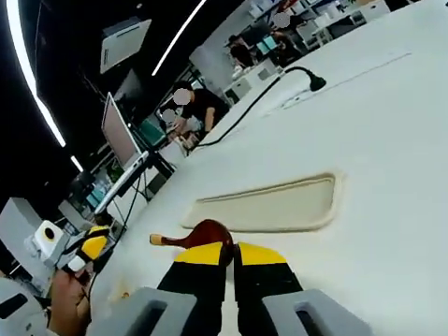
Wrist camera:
From the viewpoint of this photo, pixel (x=119, y=53) is 259.9 cm away.
The distance separating pixel (x=243, y=185) and pixel (x=340, y=105) is roughly 17.8 cm.
When pixel (x=243, y=185) and pixel (x=326, y=134) are compared by camera distance, the farther is pixel (x=243, y=185).
The direct distance between pixel (x=349, y=109) and pixel (x=313, y=257) works out to 19.4 cm.
When pixel (x=313, y=257) and pixel (x=340, y=105) are compared by camera distance, the farther is pixel (x=340, y=105).
The camera is separated from pixel (x=371, y=216) by 10.1 cm.
